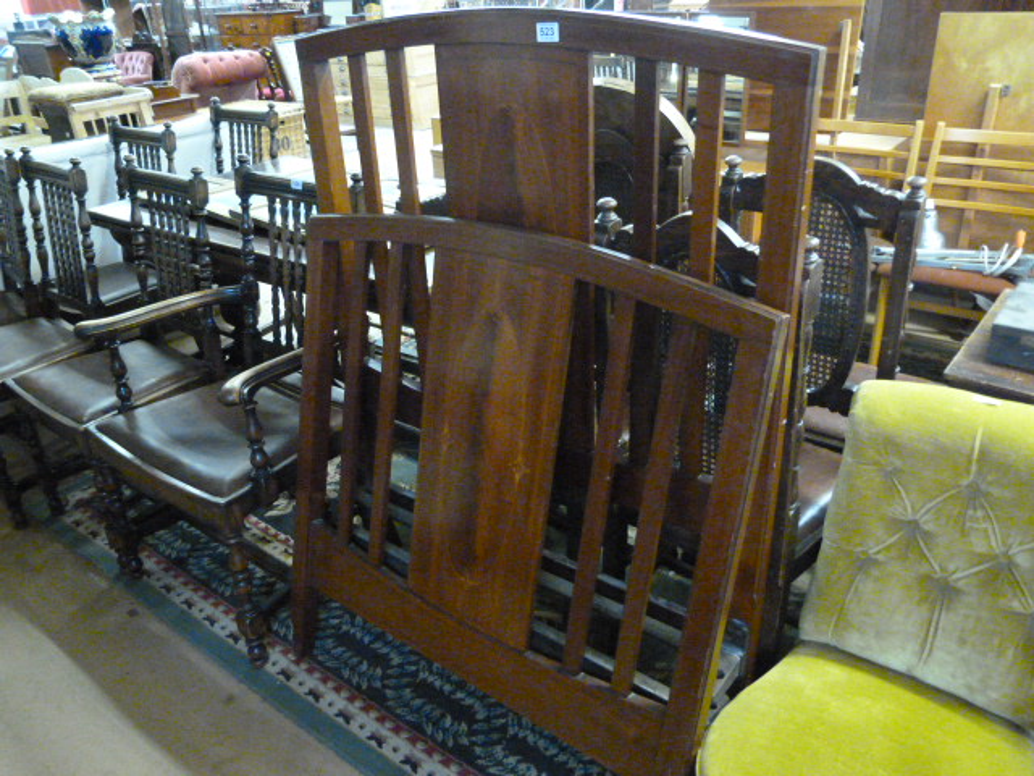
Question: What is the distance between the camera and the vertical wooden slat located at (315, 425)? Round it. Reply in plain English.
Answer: The depth is 2.6 m.

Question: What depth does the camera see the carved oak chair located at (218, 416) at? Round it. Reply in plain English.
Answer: Around 2.9 m.

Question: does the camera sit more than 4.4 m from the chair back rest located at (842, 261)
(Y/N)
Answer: N.

